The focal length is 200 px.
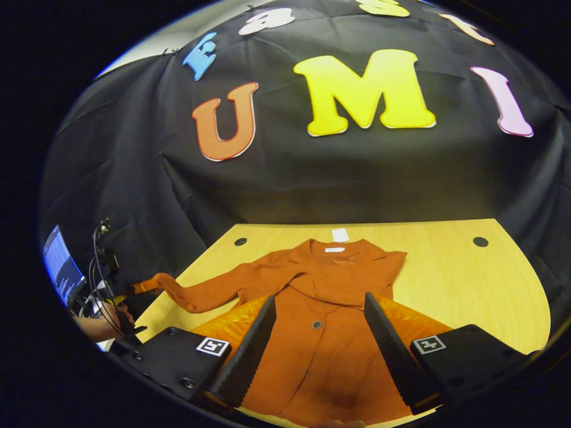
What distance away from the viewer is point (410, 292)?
11.93 inches

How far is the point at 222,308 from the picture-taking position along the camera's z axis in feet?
1.46

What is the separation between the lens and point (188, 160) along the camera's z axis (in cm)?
76.6

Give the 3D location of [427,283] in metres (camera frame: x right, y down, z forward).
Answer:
(0.301, 0.173, 0.301)

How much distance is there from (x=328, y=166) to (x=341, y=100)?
229 millimetres

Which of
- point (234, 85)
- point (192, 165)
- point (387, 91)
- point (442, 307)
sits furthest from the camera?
point (192, 165)

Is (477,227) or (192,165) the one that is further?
(192,165)

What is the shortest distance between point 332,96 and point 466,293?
64.9 cm

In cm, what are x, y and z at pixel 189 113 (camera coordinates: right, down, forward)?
(-45.6, -50.1, 65.9)

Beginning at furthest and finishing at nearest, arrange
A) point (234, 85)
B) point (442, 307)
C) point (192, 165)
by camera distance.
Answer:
1. point (192, 165)
2. point (234, 85)
3. point (442, 307)

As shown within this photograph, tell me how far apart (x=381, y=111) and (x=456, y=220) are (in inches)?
18.73

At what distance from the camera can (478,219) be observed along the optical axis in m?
0.40

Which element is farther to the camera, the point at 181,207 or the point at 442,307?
the point at 181,207

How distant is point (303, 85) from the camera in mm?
444

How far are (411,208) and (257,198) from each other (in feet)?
1.84

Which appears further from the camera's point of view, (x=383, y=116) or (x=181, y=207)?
(x=181, y=207)

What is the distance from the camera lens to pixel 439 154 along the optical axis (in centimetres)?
36.7

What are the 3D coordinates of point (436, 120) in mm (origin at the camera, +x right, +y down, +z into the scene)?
(374, -290, 321)

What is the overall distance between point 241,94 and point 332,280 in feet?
2.40

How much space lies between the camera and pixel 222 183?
756 millimetres

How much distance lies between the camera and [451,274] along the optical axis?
0.945ft

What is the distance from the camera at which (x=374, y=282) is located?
0.37 m

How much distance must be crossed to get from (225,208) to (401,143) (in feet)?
2.51
